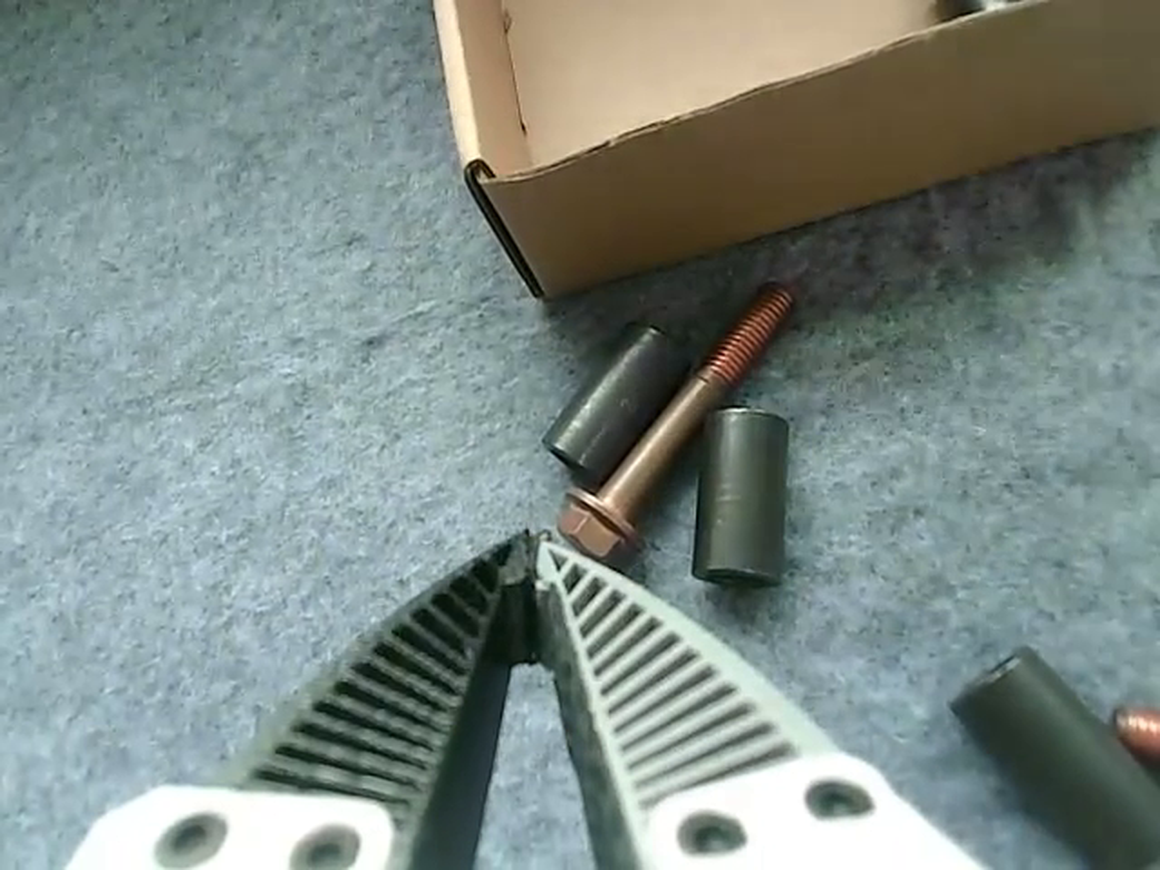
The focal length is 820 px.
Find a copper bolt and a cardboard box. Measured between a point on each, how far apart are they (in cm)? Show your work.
Copper bolt: pixel (1137, 724), depth ≈ 13.8 cm
Cardboard box: pixel (638, 135), depth ≈ 15.4 cm
Difference in the image plane ≈ 13.4 cm
Depth difference = 15.4 - 13.8 = 1.6 cm
Straight-line distance = √(difference in the image plane² + depth difference²) = √(13.4² + 1.6²) = 13.5 cm
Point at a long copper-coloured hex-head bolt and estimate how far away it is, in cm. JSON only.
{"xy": [599, 521], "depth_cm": 16.7}
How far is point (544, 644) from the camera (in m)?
0.118
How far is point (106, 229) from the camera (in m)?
0.260
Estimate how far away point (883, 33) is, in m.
0.206
